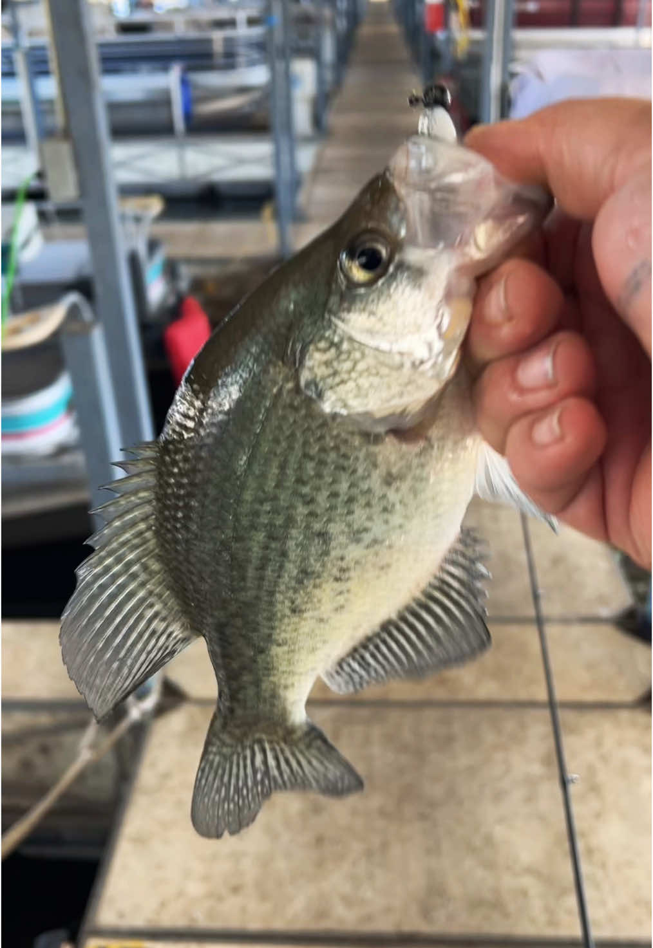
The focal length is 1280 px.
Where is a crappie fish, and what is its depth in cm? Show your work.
Pixel: (312, 486)
Edge pixels: (194, 823), (464, 150)
Apparent size = sqrt((464 - 194)^2 + (823 - 150)^2) = 725 px
Actual size ≈ 18.0 cm
Depth = focal length * actual size / apparent size = 1280 * 18.0 / 725 = 31.8 cm
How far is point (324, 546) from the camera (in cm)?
32.6
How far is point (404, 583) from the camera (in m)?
0.337
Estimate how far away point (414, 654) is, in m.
0.334
